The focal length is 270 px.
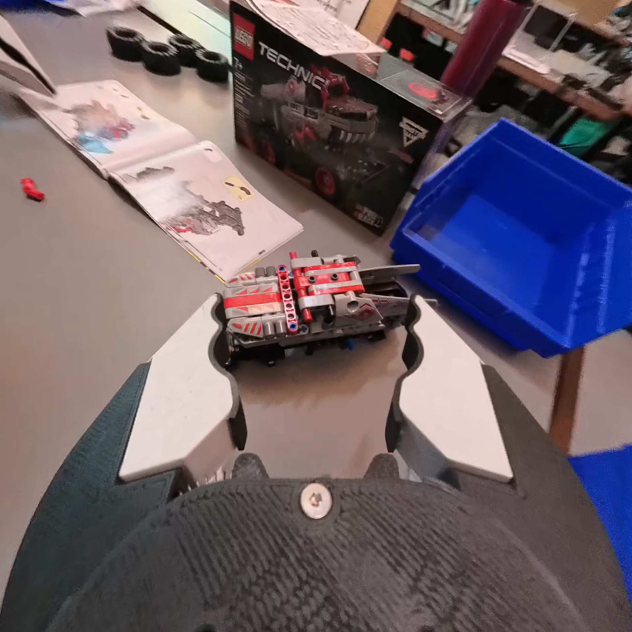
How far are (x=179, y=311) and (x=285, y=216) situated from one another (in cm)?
17.8

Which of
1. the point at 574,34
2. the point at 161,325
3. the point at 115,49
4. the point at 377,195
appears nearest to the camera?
the point at 161,325

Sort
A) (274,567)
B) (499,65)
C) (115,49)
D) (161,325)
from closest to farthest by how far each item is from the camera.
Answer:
1. (274,567)
2. (161,325)
3. (115,49)
4. (499,65)

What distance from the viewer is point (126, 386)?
0.077 metres

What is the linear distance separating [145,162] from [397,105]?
283 mm

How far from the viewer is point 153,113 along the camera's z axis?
1.241 feet

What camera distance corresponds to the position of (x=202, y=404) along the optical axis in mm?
72

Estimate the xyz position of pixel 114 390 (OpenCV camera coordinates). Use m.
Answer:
(-0.153, 0.057, 0.201)

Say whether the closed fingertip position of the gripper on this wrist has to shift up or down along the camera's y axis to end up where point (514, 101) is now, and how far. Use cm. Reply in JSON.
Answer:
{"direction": "up", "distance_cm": 98.0}

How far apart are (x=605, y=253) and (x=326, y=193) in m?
0.340

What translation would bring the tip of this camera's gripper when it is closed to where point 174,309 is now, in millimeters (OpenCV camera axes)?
(-130, 8, 91)

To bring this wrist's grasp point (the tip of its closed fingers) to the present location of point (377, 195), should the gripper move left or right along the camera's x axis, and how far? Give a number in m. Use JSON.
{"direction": "right", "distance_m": 0.073}

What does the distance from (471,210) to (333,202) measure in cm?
24.3

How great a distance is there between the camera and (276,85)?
30.4 cm

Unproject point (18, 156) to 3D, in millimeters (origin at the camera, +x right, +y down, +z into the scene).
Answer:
(-325, -175, 290)

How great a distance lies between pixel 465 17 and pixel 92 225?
1.771m

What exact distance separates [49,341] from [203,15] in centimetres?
80.4

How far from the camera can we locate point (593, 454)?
8.97 inches

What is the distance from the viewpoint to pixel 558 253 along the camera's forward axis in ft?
1.344

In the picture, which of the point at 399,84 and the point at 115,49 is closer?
the point at 399,84

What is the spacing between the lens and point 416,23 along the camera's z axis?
49.88 inches

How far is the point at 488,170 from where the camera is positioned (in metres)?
0.434

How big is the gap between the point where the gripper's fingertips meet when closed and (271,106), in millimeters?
302

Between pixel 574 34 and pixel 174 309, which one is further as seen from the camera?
pixel 574 34

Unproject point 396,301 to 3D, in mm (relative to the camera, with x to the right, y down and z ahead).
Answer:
(61, -11, 200)

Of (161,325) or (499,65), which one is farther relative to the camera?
(499,65)

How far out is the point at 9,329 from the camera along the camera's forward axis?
206 mm
